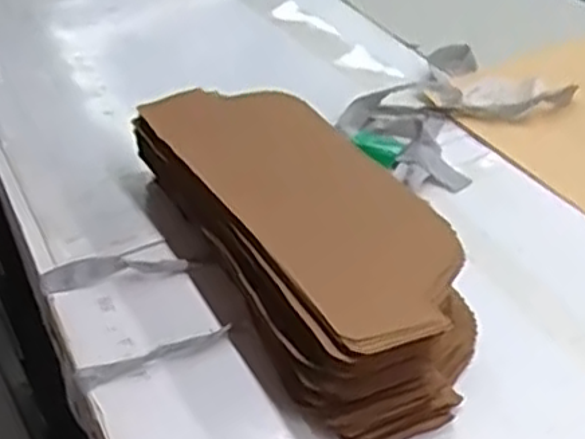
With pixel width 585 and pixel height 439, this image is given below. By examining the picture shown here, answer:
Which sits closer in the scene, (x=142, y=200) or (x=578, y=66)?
(x=142, y=200)

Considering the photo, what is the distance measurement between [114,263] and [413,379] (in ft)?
0.928

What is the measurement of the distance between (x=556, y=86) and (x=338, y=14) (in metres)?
0.425

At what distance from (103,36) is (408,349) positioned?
85.8 centimetres

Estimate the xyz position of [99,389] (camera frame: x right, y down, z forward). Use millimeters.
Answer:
(-141, 125, 618)

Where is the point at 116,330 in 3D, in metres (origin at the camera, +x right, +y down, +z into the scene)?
(-0.140, 0.088, 0.671)

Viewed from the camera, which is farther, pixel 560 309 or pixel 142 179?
pixel 142 179

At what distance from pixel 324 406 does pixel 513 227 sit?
10.76 inches

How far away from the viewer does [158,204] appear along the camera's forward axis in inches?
32.73

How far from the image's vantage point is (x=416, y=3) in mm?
1205

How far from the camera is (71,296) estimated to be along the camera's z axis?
0.705 meters

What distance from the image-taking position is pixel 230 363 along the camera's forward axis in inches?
24.67

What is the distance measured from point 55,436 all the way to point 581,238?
1047mm

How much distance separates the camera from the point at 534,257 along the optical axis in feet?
2.293

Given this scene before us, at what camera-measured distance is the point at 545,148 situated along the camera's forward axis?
0.845m

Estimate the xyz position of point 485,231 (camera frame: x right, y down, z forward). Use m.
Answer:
(0.172, 0.011, 0.747)

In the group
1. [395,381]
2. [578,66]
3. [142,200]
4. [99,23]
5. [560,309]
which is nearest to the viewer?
[395,381]

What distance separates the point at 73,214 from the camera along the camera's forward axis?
77.7cm

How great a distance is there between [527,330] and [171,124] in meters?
0.385

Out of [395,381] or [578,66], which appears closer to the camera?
[395,381]

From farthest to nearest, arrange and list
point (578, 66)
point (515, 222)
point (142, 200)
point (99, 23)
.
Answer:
point (99, 23)
point (578, 66)
point (142, 200)
point (515, 222)

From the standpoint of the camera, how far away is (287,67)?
1.439 metres

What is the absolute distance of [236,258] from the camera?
2.106ft
